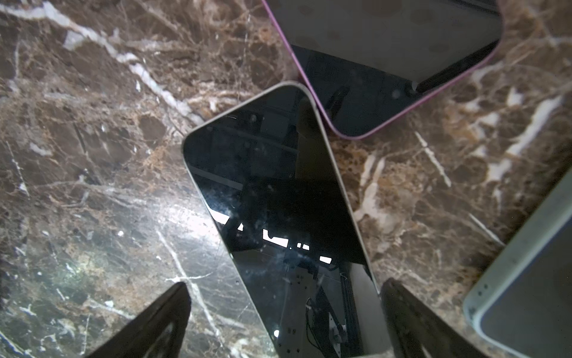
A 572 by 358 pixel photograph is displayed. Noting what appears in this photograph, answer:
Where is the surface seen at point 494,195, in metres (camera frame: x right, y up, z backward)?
(0.099, -0.008, -0.094)

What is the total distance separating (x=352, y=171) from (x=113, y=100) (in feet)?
0.441

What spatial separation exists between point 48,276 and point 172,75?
0.172 metres

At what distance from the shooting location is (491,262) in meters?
0.102

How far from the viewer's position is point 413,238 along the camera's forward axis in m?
0.104

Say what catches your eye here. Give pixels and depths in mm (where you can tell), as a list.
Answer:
- pale-rimmed phone [526,279]
- silver-rimmed phone [278,201]: 101 mm
- purple-rimmed phone [387,61]: 80 mm

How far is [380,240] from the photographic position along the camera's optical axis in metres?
0.107

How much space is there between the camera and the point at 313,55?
0.083 metres

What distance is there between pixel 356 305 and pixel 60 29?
0.688ft

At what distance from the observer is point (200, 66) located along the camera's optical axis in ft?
0.329

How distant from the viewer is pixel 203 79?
10.1cm

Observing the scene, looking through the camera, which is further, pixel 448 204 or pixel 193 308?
pixel 193 308

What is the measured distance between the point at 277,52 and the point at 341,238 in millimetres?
90

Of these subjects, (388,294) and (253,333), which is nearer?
(388,294)

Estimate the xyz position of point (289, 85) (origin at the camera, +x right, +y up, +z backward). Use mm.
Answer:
(2, 37, -87)

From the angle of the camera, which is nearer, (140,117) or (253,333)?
(140,117)

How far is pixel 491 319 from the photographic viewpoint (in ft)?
0.322

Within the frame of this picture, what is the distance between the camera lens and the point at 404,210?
0.334 feet
